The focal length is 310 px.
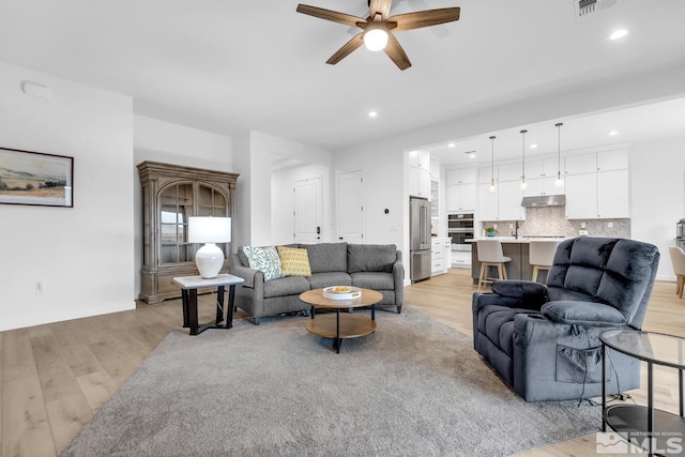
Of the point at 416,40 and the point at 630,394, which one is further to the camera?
the point at 416,40

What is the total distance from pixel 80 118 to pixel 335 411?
4378 mm

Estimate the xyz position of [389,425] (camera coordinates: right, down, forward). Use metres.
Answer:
(0.25, 1.06, 1.67)

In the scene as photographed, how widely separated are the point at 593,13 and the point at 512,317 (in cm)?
250

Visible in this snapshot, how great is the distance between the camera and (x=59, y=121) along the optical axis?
3598mm

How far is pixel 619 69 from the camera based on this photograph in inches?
132

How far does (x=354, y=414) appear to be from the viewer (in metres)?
1.77

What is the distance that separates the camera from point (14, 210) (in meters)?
3.32

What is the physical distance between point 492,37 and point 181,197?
178 inches

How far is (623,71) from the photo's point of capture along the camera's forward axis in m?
3.41

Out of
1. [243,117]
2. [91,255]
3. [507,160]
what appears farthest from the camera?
[507,160]

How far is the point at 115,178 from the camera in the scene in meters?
3.98

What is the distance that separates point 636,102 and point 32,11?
599 centimetres

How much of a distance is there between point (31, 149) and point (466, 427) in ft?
16.0

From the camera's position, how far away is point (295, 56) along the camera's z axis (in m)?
3.13

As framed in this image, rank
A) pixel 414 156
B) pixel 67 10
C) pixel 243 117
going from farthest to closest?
pixel 414 156 → pixel 243 117 → pixel 67 10

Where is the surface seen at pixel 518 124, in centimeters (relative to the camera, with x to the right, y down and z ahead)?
(244, -144, 429)

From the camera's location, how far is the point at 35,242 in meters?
3.43

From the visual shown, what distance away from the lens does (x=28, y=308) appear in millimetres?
3375

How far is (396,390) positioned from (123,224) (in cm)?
396

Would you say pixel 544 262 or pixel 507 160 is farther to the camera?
pixel 507 160

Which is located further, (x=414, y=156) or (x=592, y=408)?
(x=414, y=156)

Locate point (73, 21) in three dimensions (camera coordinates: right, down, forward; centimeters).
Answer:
(-227, -174, 262)
